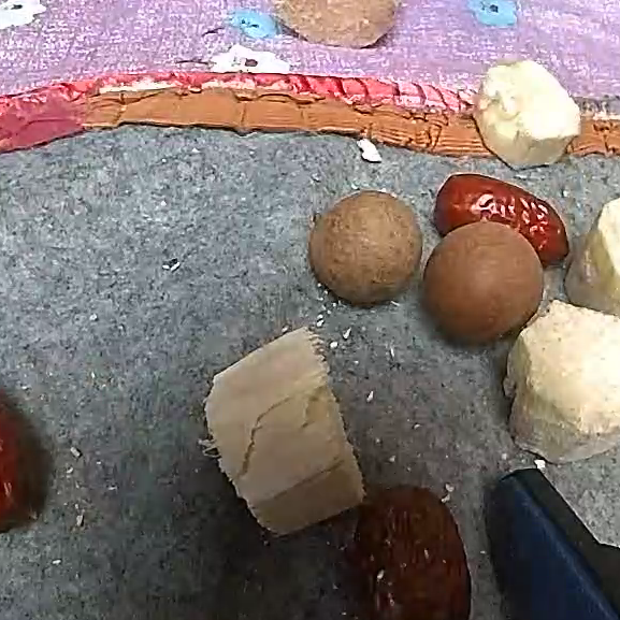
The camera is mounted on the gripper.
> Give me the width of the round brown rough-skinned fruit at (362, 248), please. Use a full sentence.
Measured across, the round brown rough-skinned fruit at (362, 248) comes to 22 millimetres.
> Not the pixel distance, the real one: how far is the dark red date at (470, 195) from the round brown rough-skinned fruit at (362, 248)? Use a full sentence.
distance from the dark red date at (470, 195) to the round brown rough-skinned fruit at (362, 248) is roughly 31 millimetres
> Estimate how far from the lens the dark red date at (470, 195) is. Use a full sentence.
The distance between the lens and the dark red date at (470, 195) is 131 millimetres.
